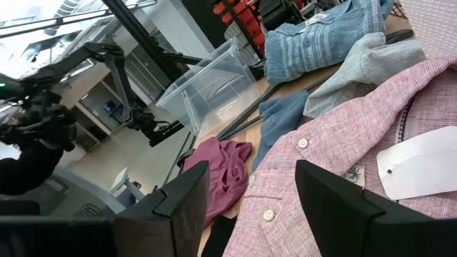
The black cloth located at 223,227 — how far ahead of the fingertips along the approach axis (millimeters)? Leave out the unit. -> 135
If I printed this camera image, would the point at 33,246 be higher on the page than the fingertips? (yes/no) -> no
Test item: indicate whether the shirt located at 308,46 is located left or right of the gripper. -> right
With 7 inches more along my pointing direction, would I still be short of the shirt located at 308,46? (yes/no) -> yes
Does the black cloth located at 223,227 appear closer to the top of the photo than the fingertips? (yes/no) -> no
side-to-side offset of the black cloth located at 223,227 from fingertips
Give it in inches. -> left by 0.8
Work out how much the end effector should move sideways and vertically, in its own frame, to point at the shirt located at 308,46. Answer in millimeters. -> right by 147 / up by 52
